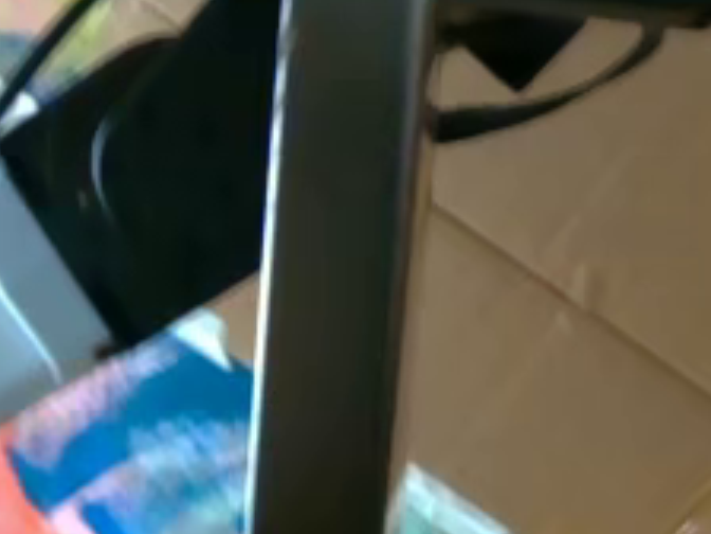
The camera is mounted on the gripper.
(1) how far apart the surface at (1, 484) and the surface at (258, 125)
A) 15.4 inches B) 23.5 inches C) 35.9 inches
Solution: C
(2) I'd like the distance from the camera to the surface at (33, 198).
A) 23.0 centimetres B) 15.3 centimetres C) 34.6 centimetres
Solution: A
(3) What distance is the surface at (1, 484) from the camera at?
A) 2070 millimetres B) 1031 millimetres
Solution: B
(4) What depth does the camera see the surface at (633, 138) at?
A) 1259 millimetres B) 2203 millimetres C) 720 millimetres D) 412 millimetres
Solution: C
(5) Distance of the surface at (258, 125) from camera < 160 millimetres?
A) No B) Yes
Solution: A
